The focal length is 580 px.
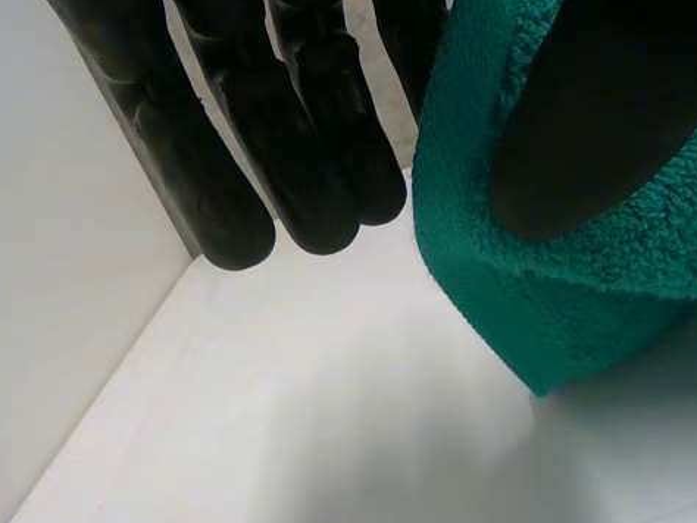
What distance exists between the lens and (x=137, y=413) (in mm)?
370

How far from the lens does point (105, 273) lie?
0.504 m

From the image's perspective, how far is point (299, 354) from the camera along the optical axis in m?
0.347

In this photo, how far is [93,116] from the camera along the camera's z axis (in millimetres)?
592

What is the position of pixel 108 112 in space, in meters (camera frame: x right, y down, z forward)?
(-0.254, -0.158, 0.627)

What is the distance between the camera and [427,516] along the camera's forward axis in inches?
7.57

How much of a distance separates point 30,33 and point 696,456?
1.977 feet

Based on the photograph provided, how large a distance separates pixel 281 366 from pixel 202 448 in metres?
0.066

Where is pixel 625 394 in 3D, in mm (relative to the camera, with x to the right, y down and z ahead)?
(100, 48, 201)

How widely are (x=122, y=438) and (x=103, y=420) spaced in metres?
0.042

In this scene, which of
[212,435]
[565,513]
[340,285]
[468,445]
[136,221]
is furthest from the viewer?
[136,221]

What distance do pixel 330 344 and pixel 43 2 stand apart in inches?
18.94

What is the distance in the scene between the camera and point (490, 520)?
0.179 m

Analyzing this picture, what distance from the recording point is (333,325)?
36.3 cm

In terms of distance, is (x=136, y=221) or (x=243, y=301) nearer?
(x=243, y=301)

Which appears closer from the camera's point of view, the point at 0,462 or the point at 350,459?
the point at 350,459

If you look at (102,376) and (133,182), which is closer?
(102,376)

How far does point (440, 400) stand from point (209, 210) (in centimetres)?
16.4

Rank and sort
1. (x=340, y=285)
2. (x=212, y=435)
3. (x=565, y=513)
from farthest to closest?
1. (x=340, y=285)
2. (x=212, y=435)
3. (x=565, y=513)

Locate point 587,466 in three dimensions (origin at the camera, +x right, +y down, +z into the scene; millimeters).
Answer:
(77, 66, 181)

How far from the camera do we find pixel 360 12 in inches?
23.93

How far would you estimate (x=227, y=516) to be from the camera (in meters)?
0.241

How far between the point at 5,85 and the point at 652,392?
0.506 metres
